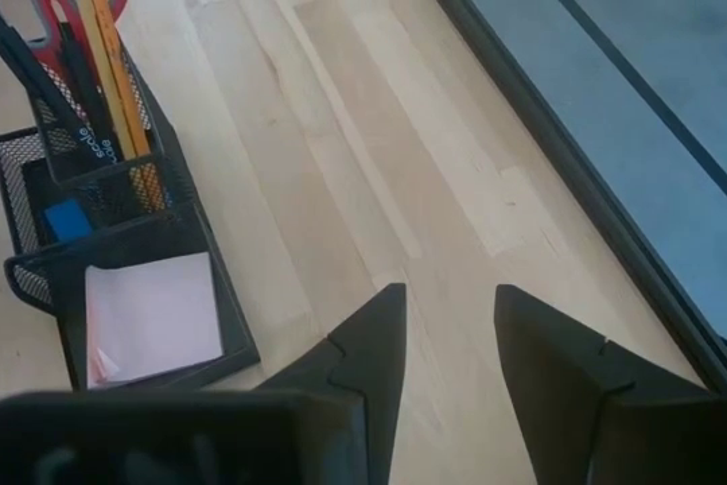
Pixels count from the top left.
[request] Straight-line from the fingertips, is the organizer at x=144, y=233 at most 0.1 m away?
[reply] No.
[request] Does the blue eraser lie within 0.12 m of the gripper's fingertips in a direct line?
[reply] No.
